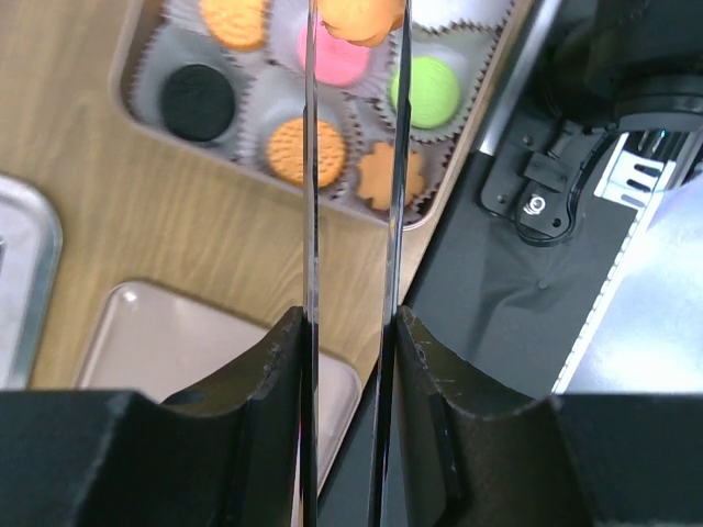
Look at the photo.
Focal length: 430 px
[request] From the camera's view, to sweep the black cookie at pixel 196,101 away from the gripper, do you sweep to the left?
[reply] yes
[request] Which vertical edge of the picture, left or right, is nearest to the round orange cookie at pixel 235,22?
[reply] left
[request] Scanning the image from right to left, would you reach the round orange cookie at pixel 235,22 after or before the gripper?
[reply] after
